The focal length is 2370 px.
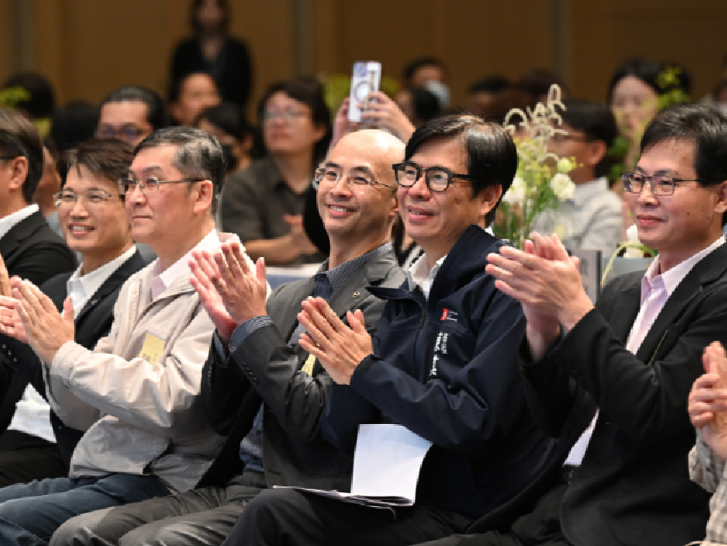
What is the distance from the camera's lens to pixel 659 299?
15.8ft

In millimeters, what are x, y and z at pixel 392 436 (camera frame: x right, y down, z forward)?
(63, 352, 5118)

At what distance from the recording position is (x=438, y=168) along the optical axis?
5370 millimetres

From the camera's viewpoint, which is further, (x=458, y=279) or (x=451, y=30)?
(x=451, y=30)

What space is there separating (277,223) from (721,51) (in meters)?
9.03

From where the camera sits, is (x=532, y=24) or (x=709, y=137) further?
(x=532, y=24)

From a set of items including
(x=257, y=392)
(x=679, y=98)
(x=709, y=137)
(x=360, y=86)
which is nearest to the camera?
(x=709, y=137)

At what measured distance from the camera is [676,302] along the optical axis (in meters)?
4.64

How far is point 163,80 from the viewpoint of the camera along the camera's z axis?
1817 cm

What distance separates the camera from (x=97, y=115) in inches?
451

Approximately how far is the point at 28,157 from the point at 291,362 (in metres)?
2.73

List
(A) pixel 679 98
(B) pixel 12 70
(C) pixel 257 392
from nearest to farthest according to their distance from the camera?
(C) pixel 257 392 < (A) pixel 679 98 < (B) pixel 12 70

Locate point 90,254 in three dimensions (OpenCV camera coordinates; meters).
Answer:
(-0.82, -0.05, 7.12)

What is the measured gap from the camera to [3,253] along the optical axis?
749cm

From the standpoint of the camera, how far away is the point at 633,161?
9696mm

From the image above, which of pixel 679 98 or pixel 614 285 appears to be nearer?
pixel 614 285

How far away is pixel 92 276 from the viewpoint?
277 inches

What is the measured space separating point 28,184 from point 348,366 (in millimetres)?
3115

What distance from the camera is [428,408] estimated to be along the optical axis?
4838 millimetres

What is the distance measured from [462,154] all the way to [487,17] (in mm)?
13946

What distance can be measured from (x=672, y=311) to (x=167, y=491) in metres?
1.97

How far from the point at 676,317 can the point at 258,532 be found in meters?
1.05

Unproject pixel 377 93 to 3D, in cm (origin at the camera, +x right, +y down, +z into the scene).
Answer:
(4, -57, 756)
